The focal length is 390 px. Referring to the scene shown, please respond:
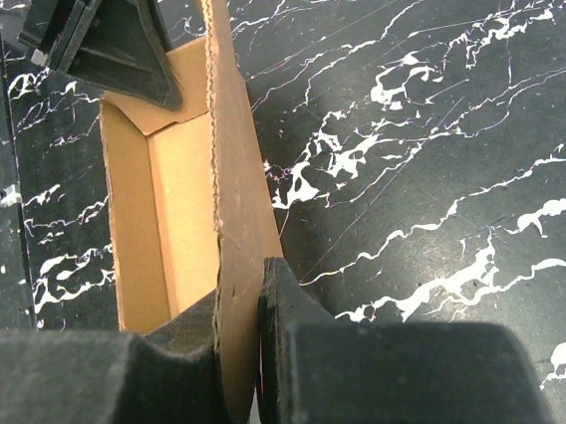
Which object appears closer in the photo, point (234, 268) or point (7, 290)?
point (234, 268)

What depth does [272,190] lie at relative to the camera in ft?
0.890

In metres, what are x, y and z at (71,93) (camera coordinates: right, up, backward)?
(-0.197, 0.111, -0.364)

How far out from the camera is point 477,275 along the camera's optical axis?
8.55 inches

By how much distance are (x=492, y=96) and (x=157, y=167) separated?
236 millimetres

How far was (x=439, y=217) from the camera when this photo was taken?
0.231m

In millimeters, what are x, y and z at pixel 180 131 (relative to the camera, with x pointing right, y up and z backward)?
(-79, 62, -304)

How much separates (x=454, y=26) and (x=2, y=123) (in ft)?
1.370

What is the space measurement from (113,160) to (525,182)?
0.259 meters

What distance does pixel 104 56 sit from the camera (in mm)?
237

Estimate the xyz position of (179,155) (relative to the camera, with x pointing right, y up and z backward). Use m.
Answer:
(-0.079, 0.043, -0.299)

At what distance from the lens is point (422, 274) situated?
0.227 meters

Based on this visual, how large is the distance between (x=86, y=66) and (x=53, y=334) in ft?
0.827

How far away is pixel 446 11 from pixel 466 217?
0.465 ft

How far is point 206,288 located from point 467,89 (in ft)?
0.695

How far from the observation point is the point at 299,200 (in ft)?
0.863

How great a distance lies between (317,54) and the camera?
11.29 inches

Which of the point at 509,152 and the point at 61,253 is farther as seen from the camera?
the point at 61,253

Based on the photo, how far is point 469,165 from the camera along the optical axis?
0.233 meters

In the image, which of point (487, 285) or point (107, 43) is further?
point (107, 43)

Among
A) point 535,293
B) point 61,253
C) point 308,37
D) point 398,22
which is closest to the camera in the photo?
point 535,293

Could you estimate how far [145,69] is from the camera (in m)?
0.255

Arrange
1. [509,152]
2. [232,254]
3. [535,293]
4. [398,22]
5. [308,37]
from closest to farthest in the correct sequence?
1. [232,254]
2. [535,293]
3. [509,152]
4. [398,22]
5. [308,37]
